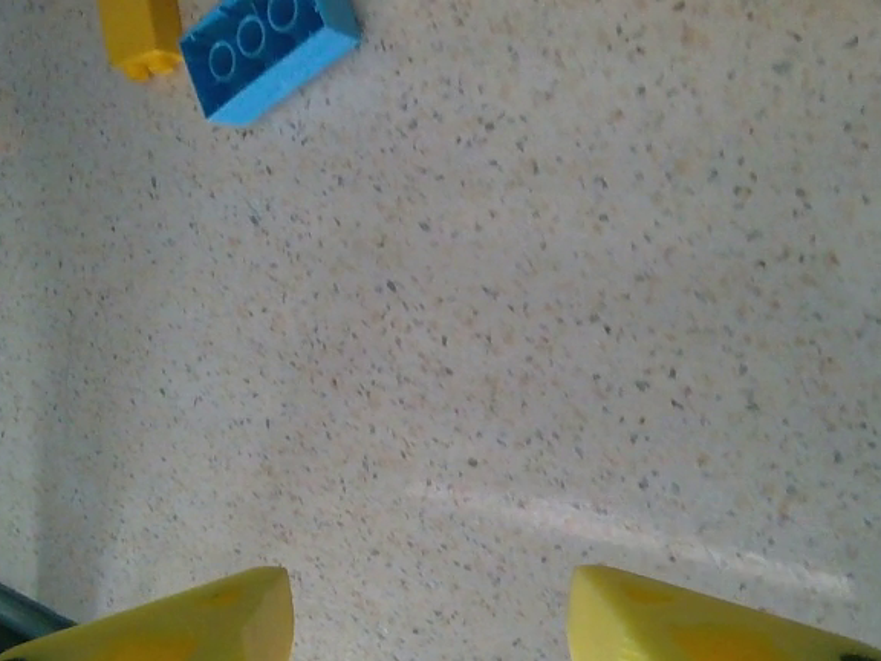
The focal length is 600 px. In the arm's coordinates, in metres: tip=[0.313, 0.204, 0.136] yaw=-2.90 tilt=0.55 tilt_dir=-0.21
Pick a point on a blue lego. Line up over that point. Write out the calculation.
Blue lego: pixel (268, 54)
Where the gripper would land: (607, 400)
Error right in the picture: about -0.117 m
Error up in the picture: about 0.116 m
Picture right, in the arm's axes = (cos(yaw), sin(yaw)) = (cos(-2.90), sin(-2.90)) = (-0.971, -0.239)
Picture up, in the arm's axes = (-sin(yaw), cos(yaw)) = (0.239, -0.971)
Move = error right * picture right + error up * picture up = -0.117 * (-0.971, -0.239) + 0.116 * (0.239, -0.971) = (0.141, -0.085) m
Goal = tip + move = (0.313, 0.204) + (0.141, -0.085) = (0.454, 0.119) m
Length of the move = sqrt(0.141^2 + (-0.085)^2) = 0.165 m
Lined up already (within 0.02 m)? 0.165 >= 0.02, so no
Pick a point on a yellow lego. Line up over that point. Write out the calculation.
Yellow lego: pixel (143, 34)
Where the gripper would land: (607, 400)
Error right in the picture: about -0.187 m
Error up in the picture: about 0.136 m
Picture right, in the arm's axes = (cos(yaw), sin(yaw)) = (cos(-2.90), sin(-2.90)) = (-0.971, -0.239)
Picture up, in the arm's axes = (-sin(yaw), cos(yaw)) = (0.239, -0.971)
Move = error right * picture right + error up * picture up = -0.187 * (-0.971, -0.239) + 0.136 * (0.239, -0.971) = (0.214, -0.087) m
Goal = tip + move = (0.313, 0.204) + (0.214, -0.087) = (0.527, 0.117) m
Length of the move = sqrt(0.214^2 + (-0.087)^2) = 0.231 m
Lined up already (within 0.02 m)? 0.231 >= 0.02, so no
